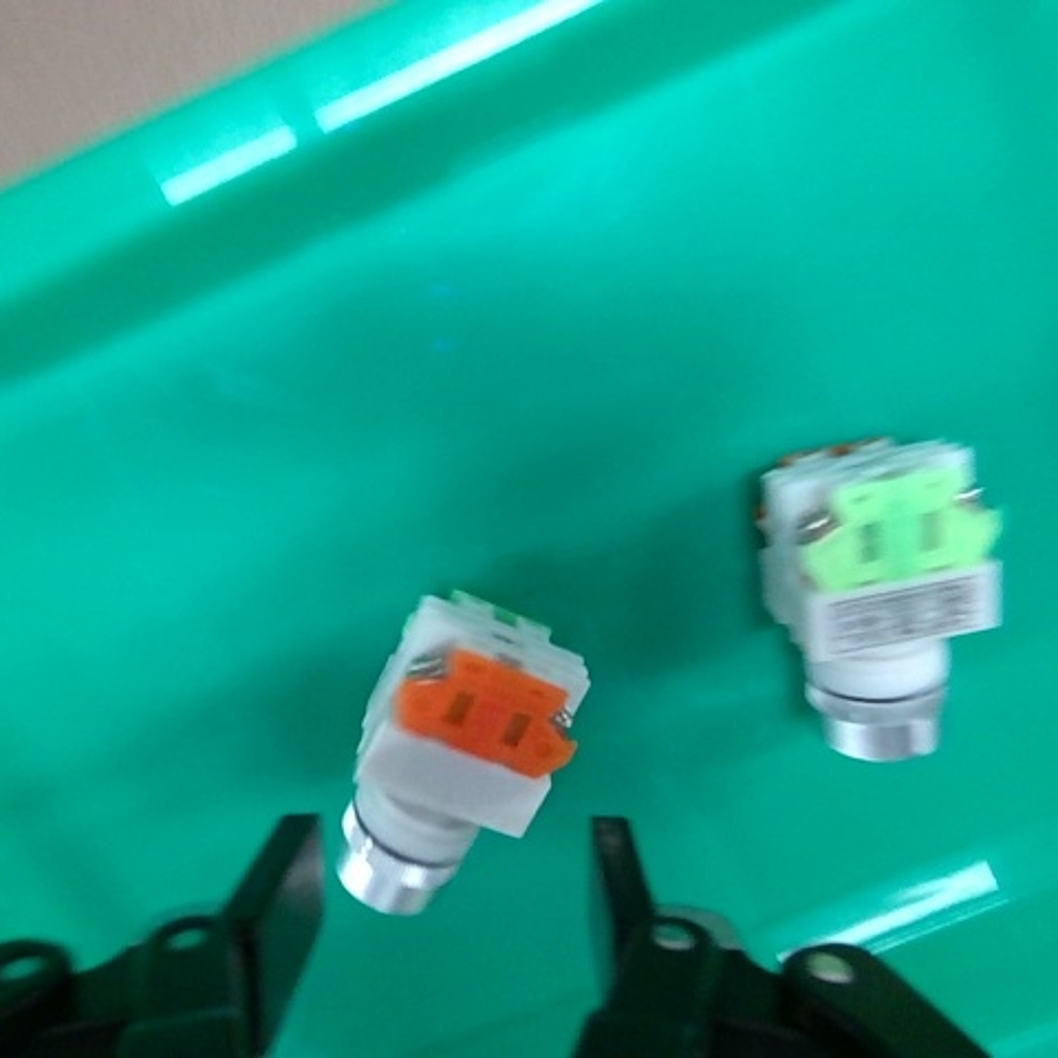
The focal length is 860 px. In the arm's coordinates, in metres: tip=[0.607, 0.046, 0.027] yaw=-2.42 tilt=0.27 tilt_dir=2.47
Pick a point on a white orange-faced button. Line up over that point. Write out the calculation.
White orange-faced button: pixel (463, 737)
Spot straight below the gripper: (453, 851)
Error right in the picture ≈ 0.003 m
Error up in the picture ≈ 0.027 m
Picture right, in the arm's axes = (cos(yaw), sin(yaw)) = (cos(-2.42), sin(-2.42)) = (-0.751, -0.661)
Picture up, in the arm's axes = (-sin(yaw), cos(yaw)) = (0.661, -0.751)
Move = error right * picture right + error up * picture up = 0.003 * (-0.751, -0.661) + 0.027 * (0.661, -0.751) = (0.016, -0.022) m
Target = tip + move = (0.607, 0.046) + (0.016, -0.022) = (0.623, 0.024) m
Distance to move = sqrt(0.016^2 + (-0.022)^2) = 0.027 m
Lined up already (within 0.02 m)? 0.027 >= 0.02, so no
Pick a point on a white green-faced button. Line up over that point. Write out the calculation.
White green-faced button: pixel (884, 576)
Spot straight below the gripper: (453, 851)
Error right in the picture ≈ 0.081 m
Error up in the picture ≈ 0.054 m
Picture right, in the arm's axes = (cos(yaw), sin(yaw)) = (cos(-2.42), sin(-2.42)) = (-0.751, -0.661)
Picture up, in the arm's axes = (-sin(yaw), cos(yaw)) = (0.661, -0.751)
Move = error right * picture right + error up * picture up = 0.081 * (-0.751, -0.661) + 0.054 * (0.661, -0.751) = (-0.025, -0.094) m
Target = tip + move = (0.607, 0.046) + (-0.025, -0.094) = (0.582, -0.048) m
Distance to move = sqrt((-0.025)^2 + (-0.094)^2) = 0.097 m
Lined up already (within 0.02 m)? 0.097 >= 0.02, so no
